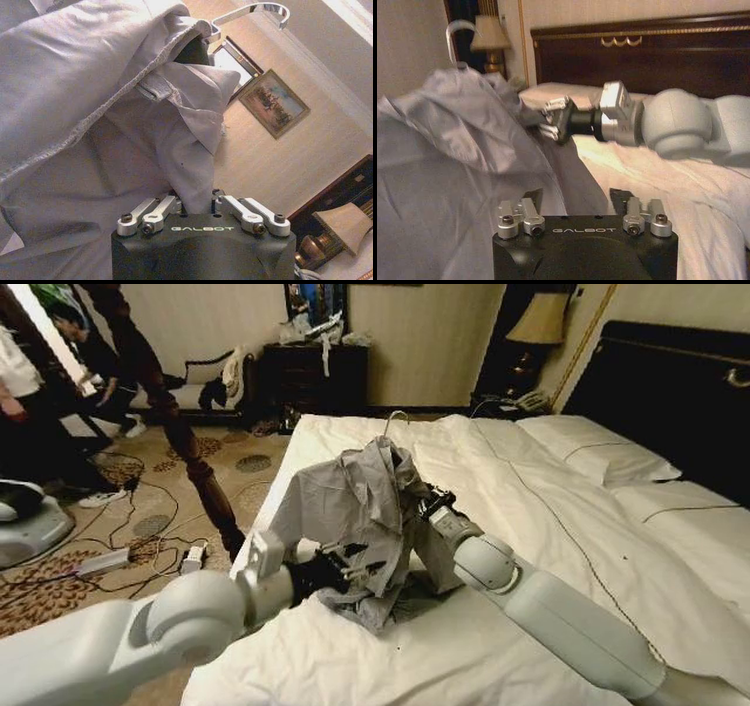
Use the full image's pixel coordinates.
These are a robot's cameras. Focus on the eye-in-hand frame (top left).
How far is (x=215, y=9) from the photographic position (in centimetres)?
337.8

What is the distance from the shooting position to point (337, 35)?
8.156 ft

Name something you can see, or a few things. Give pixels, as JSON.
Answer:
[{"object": "hook", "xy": [256, 8]}]

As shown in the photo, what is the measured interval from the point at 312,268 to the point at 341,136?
1.947 meters

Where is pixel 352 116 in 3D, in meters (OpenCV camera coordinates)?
(2.352, -0.354, 3.150)

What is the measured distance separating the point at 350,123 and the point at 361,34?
138.0 cm

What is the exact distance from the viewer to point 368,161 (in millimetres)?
3002

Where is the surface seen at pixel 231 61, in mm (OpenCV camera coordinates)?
(701, -1168, 3334)

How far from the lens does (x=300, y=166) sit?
332.5 cm

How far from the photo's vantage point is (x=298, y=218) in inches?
125.74

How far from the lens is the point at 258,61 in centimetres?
332.5

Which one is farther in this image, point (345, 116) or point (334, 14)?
point (345, 116)

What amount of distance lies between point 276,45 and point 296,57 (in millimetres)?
319

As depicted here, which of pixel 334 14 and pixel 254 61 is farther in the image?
pixel 254 61

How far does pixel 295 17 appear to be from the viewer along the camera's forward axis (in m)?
2.838

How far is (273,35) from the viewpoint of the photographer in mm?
3263

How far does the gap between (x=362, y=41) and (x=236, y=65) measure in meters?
1.450
